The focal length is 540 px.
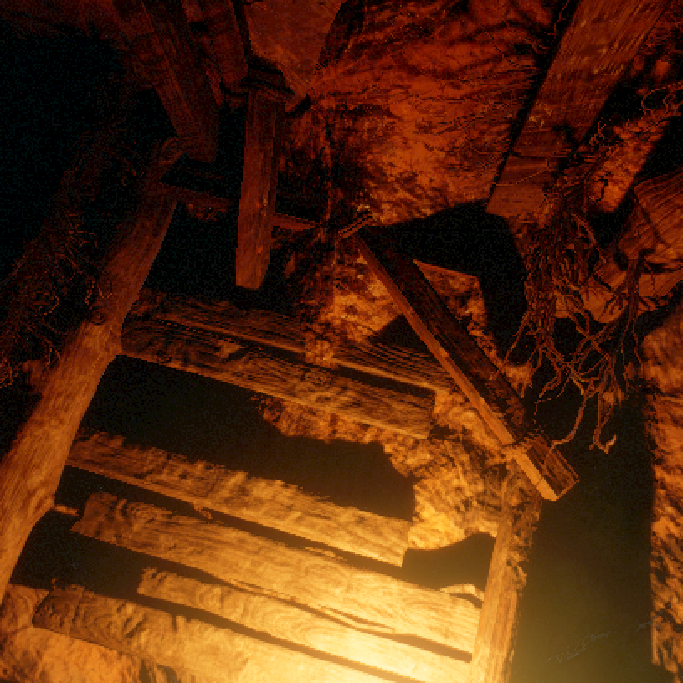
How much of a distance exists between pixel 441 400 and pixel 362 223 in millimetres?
1159

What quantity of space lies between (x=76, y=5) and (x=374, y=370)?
8.49 feet

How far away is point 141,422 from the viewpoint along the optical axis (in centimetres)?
359

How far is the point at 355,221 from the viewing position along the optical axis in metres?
3.04

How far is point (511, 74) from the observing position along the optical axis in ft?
8.13

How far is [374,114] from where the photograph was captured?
8.69 ft

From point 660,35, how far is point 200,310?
2738 millimetres

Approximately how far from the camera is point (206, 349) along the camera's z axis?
3.34 m

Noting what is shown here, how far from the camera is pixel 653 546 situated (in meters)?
3.11

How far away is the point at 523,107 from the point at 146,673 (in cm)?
390

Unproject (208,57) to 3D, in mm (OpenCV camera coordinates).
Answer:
(-726, -1556, 2923)

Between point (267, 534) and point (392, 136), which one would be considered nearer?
point (392, 136)

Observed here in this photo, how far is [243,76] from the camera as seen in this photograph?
279 cm

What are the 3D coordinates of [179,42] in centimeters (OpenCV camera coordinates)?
(-80, -149, 266)

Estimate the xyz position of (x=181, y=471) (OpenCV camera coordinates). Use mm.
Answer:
(-912, 740, 3136)

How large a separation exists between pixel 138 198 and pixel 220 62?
101cm

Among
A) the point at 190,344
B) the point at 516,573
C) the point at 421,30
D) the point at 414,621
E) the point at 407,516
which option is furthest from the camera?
the point at 190,344

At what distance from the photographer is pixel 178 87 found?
2782mm

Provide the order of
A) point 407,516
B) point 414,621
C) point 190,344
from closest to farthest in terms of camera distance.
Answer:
point 414,621 → point 407,516 → point 190,344

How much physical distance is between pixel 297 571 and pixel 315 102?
255 centimetres

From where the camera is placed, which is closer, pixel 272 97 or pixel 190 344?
pixel 272 97

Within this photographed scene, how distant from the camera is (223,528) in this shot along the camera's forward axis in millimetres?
3060

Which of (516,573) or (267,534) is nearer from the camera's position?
(516,573)
